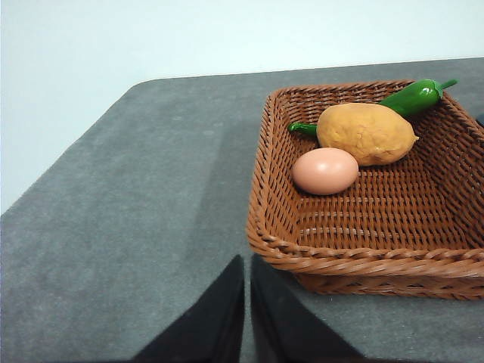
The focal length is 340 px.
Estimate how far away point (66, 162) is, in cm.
44.4
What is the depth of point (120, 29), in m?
0.670
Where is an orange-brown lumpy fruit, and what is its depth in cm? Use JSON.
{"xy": [367, 134], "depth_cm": 32.1}
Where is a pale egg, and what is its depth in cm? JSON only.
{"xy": [325, 170], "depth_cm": 30.1}
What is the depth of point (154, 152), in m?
0.447
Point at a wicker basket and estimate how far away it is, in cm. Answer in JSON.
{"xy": [280, 228], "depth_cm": 25.8}
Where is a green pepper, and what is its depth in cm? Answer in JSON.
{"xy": [412, 95], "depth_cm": 36.1}
